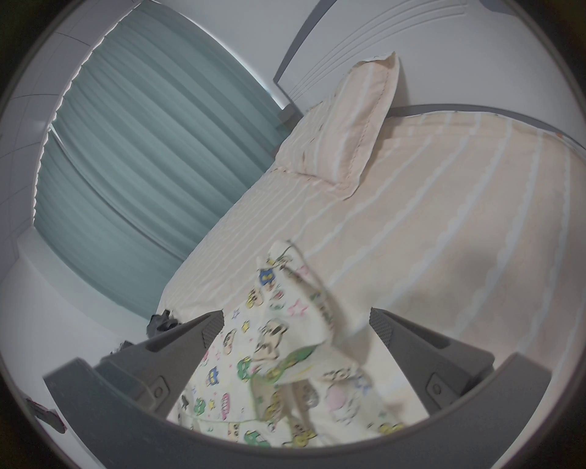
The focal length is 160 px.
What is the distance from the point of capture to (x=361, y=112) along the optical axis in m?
0.309

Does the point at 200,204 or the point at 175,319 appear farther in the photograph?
the point at 200,204

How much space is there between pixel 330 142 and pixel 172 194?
1.463 metres

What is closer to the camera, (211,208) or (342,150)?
(342,150)

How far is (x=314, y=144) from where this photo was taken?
1.327 ft

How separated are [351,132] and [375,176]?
124 mm

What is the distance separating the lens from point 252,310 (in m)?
0.291

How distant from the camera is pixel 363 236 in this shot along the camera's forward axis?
240 millimetres

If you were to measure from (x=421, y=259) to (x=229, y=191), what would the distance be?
1.476 m

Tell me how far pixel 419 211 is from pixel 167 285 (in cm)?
181.0

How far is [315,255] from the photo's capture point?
0.283m

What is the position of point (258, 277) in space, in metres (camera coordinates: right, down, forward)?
(-0.069, 0.088, 0.315)

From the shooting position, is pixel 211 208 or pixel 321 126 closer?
pixel 321 126

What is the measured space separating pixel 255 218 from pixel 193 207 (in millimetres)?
1073

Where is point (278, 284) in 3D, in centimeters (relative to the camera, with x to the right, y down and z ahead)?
(-2.5, 8.7, 27.1)

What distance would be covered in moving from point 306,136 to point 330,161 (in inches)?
10.38

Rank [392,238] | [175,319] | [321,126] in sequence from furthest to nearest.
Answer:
[175,319], [321,126], [392,238]

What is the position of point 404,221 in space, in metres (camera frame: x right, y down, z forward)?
(0.168, -0.019, 0.206)

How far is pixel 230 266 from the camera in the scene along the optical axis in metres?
0.493

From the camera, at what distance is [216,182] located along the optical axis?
1.290 metres

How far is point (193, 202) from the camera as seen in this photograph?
1300 millimetres

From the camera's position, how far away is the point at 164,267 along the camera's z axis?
4.892 feet

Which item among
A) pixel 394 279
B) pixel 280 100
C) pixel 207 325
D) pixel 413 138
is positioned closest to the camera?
pixel 207 325
